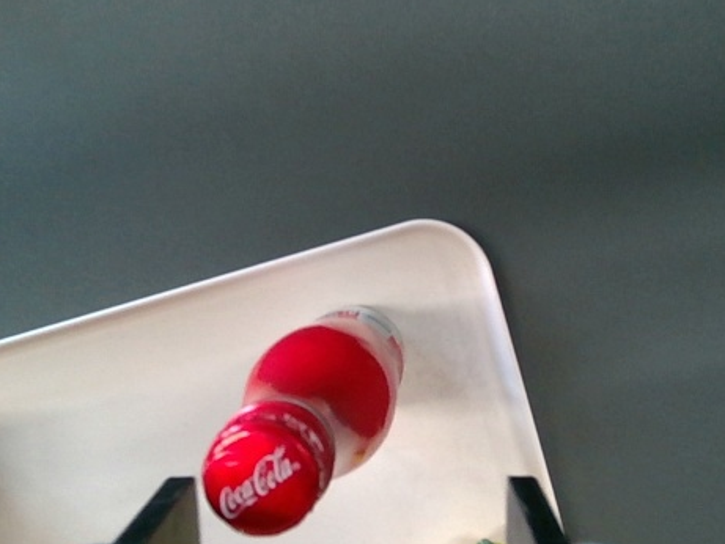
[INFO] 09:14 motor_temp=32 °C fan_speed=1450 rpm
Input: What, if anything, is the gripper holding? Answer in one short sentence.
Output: The gripper does not appear to be holding anything.
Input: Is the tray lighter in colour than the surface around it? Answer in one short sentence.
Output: Yes, the tray is lighter than the surface around it.
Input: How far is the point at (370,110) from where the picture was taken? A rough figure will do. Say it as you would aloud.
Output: Three hundred twelve millimetres.
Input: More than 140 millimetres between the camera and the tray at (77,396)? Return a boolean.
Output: True
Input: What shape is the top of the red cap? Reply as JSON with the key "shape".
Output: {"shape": "round"}
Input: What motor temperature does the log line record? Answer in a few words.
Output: 32 °C
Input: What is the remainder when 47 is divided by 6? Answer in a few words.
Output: The remainder is 5
